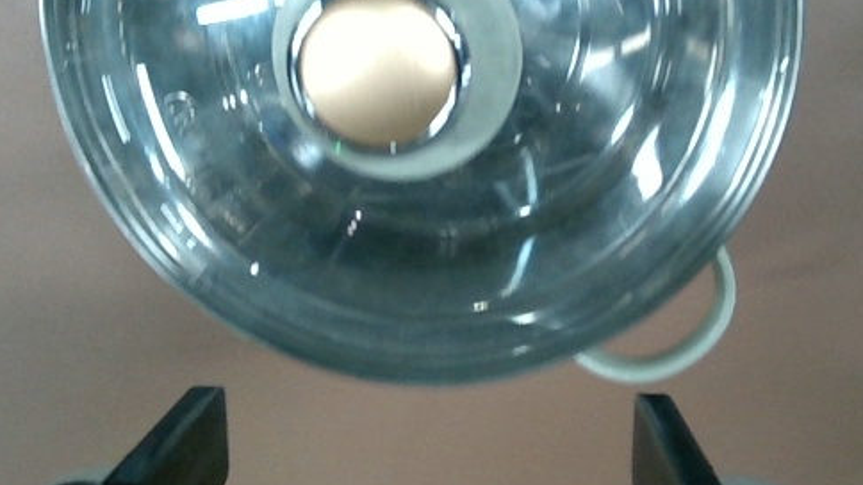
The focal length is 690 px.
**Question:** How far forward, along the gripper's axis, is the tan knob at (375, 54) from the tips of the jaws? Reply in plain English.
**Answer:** Roughly 0.3 inches.

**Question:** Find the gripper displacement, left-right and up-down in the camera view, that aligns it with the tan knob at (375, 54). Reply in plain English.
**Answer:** The offset is 0.5 inches to the left and 3.5 inches up.

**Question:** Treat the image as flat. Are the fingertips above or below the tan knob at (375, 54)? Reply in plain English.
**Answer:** In the image, the fingertips are below the tan knob at (375, 54).

